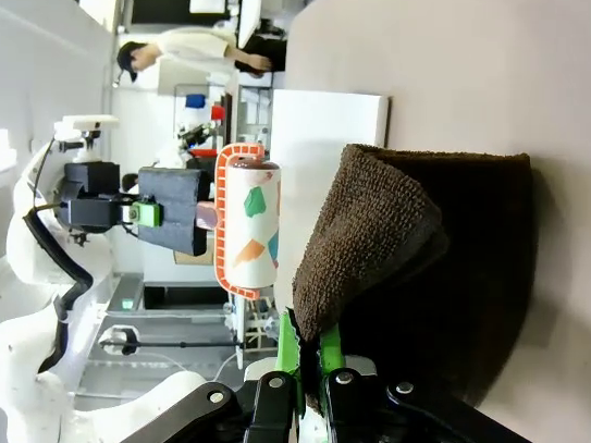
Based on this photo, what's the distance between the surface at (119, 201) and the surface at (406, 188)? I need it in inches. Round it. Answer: Roughly 15 inches.
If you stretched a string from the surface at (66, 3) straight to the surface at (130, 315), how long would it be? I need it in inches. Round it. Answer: Roughly 156 inches.
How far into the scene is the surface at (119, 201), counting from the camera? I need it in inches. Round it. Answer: Roughly 16 inches.
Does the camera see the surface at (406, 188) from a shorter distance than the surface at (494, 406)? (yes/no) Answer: Yes.
